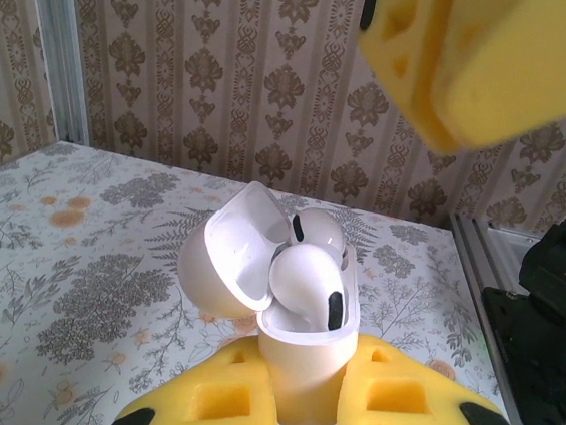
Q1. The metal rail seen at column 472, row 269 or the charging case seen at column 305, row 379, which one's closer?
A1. the charging case

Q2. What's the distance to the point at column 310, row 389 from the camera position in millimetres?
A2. 75mm

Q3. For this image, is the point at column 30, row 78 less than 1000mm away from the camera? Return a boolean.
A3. true

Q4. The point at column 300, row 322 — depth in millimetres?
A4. 81mm

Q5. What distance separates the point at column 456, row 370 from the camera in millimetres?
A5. 380mm

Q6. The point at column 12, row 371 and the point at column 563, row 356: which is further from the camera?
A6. the point at column 563, row 356

